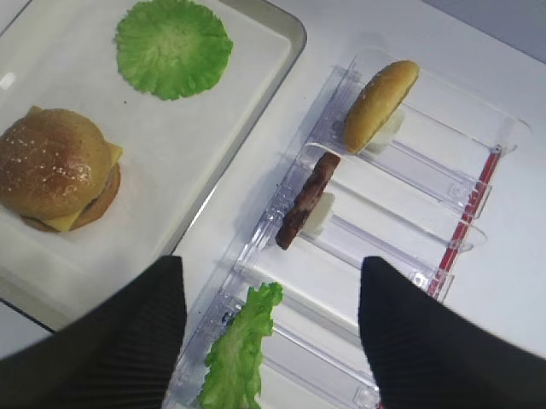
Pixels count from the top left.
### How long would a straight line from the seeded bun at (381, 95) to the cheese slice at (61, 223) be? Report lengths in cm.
about 27.5 cm

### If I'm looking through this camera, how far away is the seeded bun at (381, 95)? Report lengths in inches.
about 12.9 in

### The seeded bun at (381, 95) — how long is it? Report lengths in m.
about 0.083 m

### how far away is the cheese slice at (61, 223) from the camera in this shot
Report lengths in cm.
about 33.8 cm

